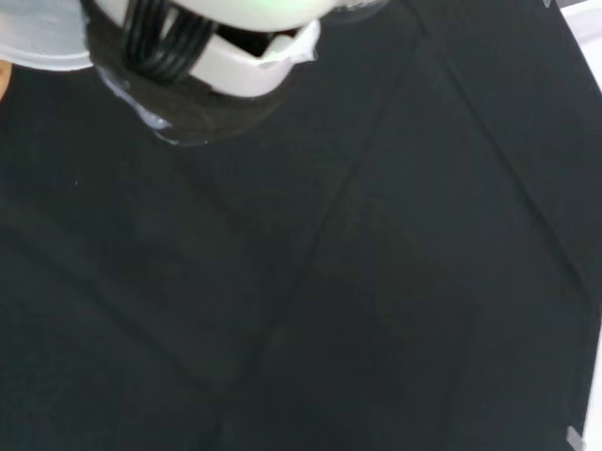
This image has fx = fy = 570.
Prompt: Say how far the surface at (500, 172) is from the surface at (369, 365). Report lengths in cm.
Response: 31.0 cm

Prompt: What depth would a depth sensor at the camera report for the surface at (362, 137) (cm)?
Response: 49.0 cm.

Prompt: Is the surface at (369, 365) or is the surface at (500, 172) the farther one from the camera?
Response: The surface at (500, 172) sits farther back.

